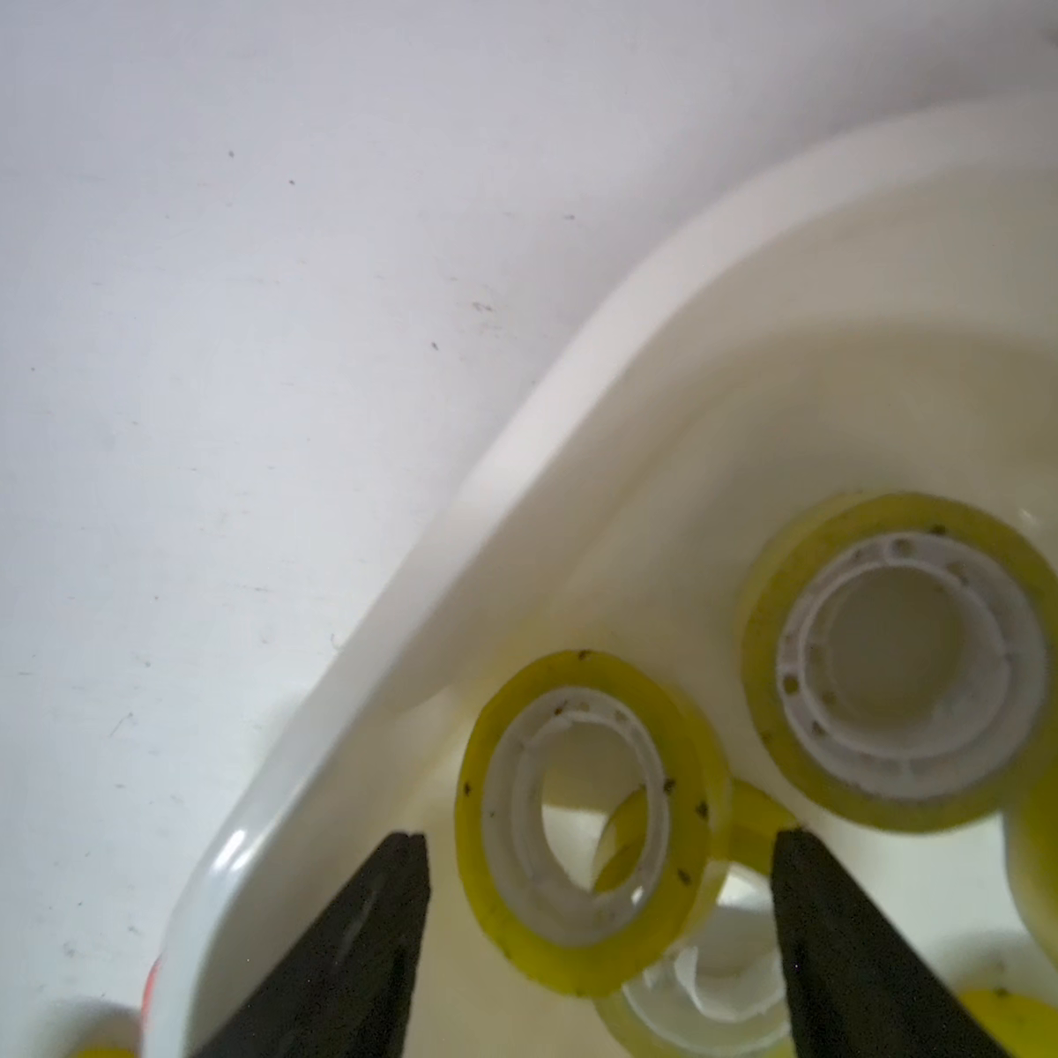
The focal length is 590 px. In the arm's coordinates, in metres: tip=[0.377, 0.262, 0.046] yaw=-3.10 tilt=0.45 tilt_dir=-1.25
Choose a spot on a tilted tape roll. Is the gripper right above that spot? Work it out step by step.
Tilted tape roll: pixel (586, 674)
Spot straight below the gripper: (617, 773)
Error right in the image ~ -0.004 m
Error up in the image ~ 0.024 m
Image right, in the arm's axes = (cos(yaw), sin(yaw)) = (cos(-3.10), sin(-3.10)) = (-0.999, -0.042)
Image up, in the arm's axes = (-sin(yaw), cos(yaw)) = (0.042, -0.999)
Move = error right * image right + error up * image up = -0.004 * (-0.999, -0.042) + 0.024 * (0.042, -0.999) = (0.005, -0.024) m
Goal = tip + move = (0.377, 0.262) + (0.005, -0.024) = (0.382, 0.238) m
Length of the move = sqrt(0.005**2 + (-0.024)**2) = 0.025 m
Lined up (within 0.02 m)? 0.025 >= 0.02, so no
